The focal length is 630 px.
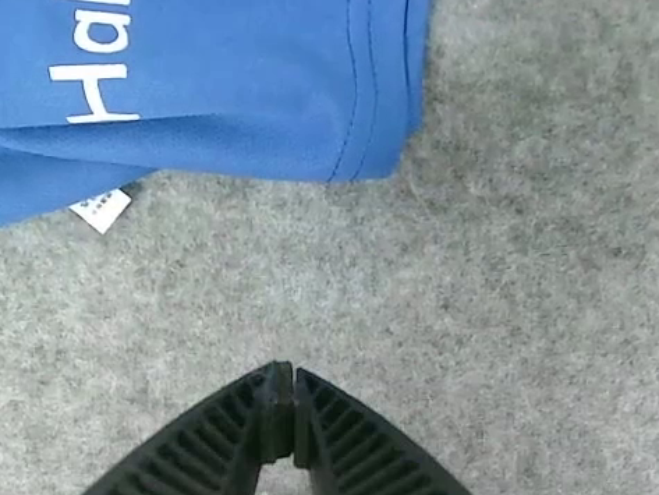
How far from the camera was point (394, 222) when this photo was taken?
0.199 meters

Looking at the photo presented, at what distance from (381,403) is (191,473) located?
4.60 inches

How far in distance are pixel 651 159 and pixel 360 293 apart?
100 mm

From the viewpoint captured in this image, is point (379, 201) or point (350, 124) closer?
point (350, 124)

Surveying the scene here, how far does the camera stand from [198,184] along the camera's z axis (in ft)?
0.646

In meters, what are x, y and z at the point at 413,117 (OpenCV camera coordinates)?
(0.025, -0.038, 0.189)

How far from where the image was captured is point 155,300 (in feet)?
0.659

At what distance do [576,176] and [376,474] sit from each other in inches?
5.38

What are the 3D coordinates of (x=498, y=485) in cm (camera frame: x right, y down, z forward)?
(5.7, 8.1, 21.0)

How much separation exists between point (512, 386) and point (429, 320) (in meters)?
0.036

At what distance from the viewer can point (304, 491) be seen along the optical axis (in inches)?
8.21

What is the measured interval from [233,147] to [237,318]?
0.056 metres

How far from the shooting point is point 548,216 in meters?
0.199

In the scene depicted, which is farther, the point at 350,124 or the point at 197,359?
the point at 197,359

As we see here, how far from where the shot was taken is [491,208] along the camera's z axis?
0.199 m

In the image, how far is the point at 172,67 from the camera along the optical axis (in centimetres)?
16.6

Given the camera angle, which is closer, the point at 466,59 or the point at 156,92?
the point at 156,92

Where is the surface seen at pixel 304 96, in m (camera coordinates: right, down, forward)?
(-0.007, -0.041, 0.173)

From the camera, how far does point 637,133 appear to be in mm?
197

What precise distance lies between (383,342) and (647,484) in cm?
10.4

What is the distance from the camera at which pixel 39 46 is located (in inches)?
6.38
